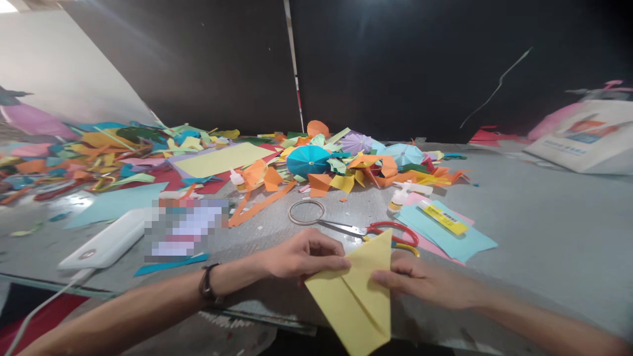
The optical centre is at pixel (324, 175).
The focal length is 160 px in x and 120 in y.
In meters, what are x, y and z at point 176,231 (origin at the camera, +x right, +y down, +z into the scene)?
(-0.299, 0.150, 0.324)

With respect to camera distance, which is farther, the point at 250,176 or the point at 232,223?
the point at 250,176

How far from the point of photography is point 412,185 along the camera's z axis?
448mm

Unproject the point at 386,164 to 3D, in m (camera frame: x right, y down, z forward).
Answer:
(0.176, -0.045, 0.454)

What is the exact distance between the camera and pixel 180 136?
73.4 centimetres

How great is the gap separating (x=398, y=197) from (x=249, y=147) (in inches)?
25.72

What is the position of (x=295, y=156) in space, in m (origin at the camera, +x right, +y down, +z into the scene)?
(-0.084, -0.073, 0.465)

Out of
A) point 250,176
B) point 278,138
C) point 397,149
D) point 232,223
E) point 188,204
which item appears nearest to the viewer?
point 232,223

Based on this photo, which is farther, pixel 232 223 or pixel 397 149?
pixel 397 149

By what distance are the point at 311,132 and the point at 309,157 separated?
0.30 meters

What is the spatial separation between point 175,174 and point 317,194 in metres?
0.50

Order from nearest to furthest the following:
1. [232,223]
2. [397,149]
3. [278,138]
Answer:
1. [232,223]
2. [397,149]
3. [278,138]

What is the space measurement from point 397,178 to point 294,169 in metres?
0.31

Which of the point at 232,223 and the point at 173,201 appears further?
the point at 173,201

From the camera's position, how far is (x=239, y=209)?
0.40 meters

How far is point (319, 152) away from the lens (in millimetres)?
480

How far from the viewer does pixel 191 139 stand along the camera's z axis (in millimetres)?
689

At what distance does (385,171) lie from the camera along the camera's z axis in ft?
1.45

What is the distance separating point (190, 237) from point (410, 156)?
2.177 ft

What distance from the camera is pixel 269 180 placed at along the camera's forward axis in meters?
0.44

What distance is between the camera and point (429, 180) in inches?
18.29

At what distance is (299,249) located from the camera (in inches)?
8.52

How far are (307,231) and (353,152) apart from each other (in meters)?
0.42
